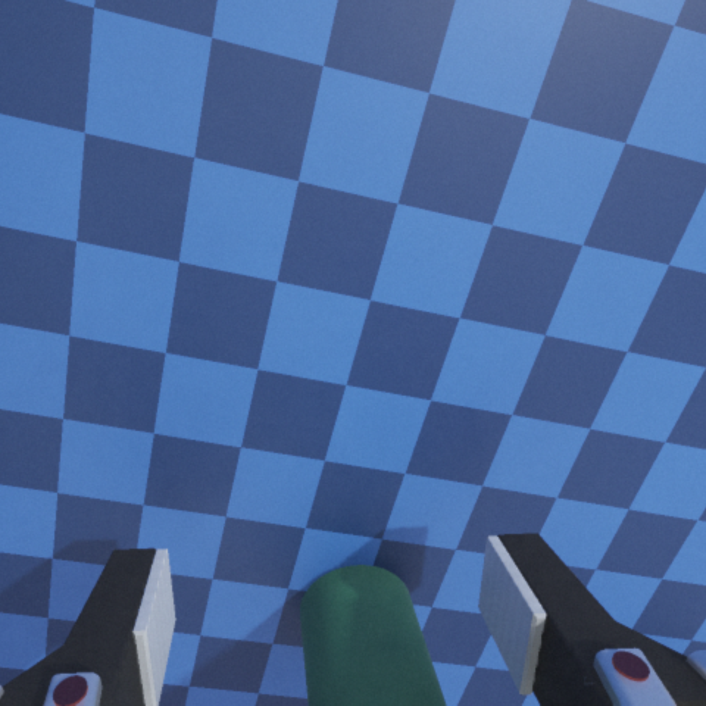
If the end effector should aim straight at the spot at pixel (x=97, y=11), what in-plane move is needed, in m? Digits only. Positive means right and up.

-0.040, 0.104

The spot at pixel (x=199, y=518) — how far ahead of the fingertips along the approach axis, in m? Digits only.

0.021

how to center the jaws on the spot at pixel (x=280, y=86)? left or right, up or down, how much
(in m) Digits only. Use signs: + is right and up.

-0.009, 0.093

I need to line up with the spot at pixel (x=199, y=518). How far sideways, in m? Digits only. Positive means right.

-0.029

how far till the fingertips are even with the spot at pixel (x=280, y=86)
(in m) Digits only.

0.017

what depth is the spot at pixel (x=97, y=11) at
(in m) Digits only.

0.089

